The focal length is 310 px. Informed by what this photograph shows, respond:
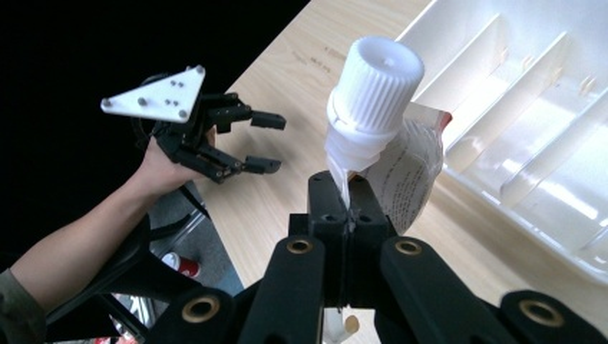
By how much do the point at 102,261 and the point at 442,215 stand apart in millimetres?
437

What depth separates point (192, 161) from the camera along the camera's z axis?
1.069 feet

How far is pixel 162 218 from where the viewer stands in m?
1.59

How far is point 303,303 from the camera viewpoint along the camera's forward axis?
0.05 metres

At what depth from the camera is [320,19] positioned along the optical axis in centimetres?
49.3

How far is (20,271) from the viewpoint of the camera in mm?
391

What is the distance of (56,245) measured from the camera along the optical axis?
0.40 meters

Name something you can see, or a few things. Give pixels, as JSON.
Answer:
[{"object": "spouted pouch", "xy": [402, 161]}]

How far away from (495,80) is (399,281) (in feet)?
1.05

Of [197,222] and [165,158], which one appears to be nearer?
[165,158]

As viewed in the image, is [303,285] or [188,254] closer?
[303,285]

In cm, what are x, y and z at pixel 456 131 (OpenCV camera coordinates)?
(15.2, -4.0, 30.7)

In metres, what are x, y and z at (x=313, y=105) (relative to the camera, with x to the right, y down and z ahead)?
(0.013, -0.091, 0.425)

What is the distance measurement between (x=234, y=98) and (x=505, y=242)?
30.3 cm

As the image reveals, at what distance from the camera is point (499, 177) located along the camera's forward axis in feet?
0.89

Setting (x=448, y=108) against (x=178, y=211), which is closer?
(x=448, y=108)

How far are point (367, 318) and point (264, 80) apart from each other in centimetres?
37.9

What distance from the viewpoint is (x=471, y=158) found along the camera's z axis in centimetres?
27.8
